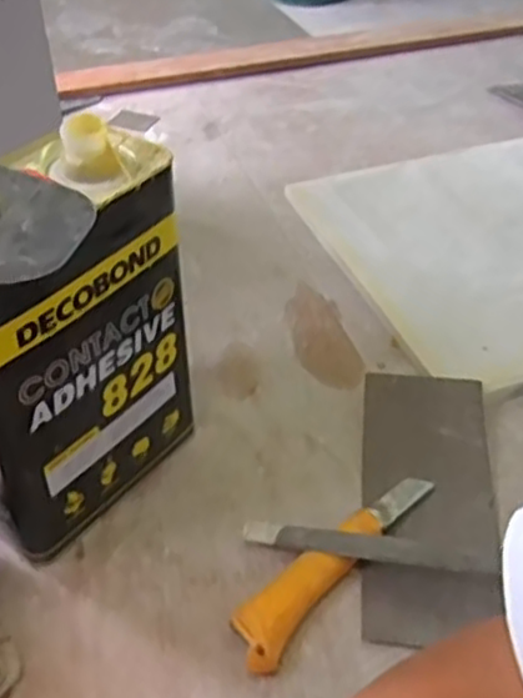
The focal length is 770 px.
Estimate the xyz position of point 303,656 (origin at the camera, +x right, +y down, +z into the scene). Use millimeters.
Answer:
(25, 187, 489)

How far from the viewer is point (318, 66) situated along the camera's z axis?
1158mm

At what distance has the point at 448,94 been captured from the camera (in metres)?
1.100

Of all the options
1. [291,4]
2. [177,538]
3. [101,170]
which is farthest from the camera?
[291,4]

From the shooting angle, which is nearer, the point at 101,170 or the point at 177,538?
the point at 101,170

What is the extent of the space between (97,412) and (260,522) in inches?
5.43

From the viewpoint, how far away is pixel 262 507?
561mm

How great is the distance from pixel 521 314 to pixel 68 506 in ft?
1.406

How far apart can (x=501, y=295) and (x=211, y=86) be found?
58.7cm

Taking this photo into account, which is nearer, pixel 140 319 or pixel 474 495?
pixel 140 319

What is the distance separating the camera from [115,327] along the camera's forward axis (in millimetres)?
469

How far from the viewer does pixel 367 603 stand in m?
0.510

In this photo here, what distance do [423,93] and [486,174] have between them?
10.90 inches

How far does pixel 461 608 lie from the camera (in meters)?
0.504

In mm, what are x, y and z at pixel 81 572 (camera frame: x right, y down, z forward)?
(-122, 150, 528)

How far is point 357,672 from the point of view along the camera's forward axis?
0.481m

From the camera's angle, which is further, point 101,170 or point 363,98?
point 363,98

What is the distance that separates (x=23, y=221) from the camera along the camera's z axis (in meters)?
0.398

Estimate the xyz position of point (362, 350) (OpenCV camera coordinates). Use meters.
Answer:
(0.088, 0.000, 0.684)

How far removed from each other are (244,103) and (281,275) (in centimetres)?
41.4

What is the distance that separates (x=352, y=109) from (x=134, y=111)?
303mm

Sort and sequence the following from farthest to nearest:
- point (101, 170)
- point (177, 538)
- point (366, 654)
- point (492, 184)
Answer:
point (492, 184) > point (177, 538) > point (366, 654) > point (101, 170)

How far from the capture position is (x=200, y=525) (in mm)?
549
